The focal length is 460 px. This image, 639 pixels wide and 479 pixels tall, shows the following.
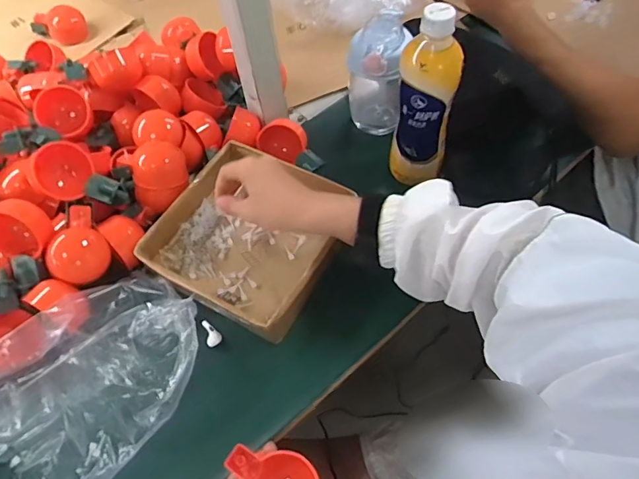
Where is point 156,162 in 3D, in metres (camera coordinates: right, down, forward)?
(-0.192, -0.090, 0.541)

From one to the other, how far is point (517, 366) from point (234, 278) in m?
0.313

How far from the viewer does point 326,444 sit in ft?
2.145

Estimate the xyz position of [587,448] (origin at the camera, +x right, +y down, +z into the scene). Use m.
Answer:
(0.139, 0.108, 0.238)

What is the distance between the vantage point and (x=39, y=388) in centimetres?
47.9

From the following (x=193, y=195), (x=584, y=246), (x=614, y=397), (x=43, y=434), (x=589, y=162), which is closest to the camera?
(x=614, y=397)

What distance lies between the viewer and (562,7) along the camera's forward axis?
0.812 m

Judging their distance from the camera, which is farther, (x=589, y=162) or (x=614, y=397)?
(x=589, y=162)

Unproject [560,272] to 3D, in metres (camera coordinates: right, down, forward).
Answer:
(0.166, 0.023, 0.319)

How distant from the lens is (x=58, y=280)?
490 mm

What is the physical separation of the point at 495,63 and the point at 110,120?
1.660 feet

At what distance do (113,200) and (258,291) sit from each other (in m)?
0.197

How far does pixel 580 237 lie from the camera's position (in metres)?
0.338

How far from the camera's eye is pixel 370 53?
522 mm

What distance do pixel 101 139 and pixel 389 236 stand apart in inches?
16.32

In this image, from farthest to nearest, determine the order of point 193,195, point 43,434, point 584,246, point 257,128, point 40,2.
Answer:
point 40,2, point 257,128, point 193,195, point 43,434, point 584,246

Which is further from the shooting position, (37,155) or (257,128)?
(257,128)

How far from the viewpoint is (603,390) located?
23.7 cm

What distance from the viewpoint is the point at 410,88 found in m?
0.476

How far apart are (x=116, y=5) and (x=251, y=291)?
712mm

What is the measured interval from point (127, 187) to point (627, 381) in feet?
1.686

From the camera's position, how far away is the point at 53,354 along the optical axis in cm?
46.2

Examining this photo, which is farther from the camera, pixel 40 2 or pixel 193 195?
pixel 40 2
